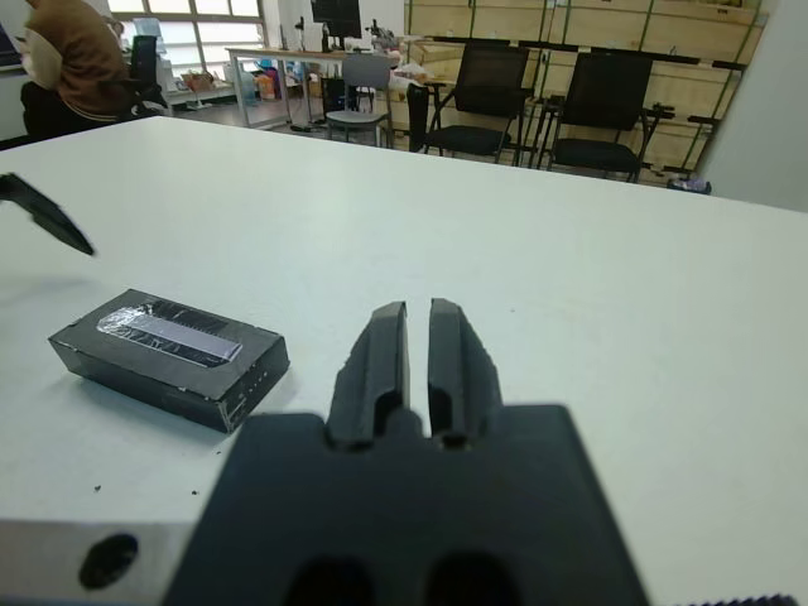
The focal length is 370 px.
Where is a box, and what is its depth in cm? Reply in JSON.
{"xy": [169, 356], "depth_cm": 19.9}
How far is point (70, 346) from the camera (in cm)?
20.0
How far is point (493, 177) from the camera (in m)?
0.583
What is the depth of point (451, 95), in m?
2.490
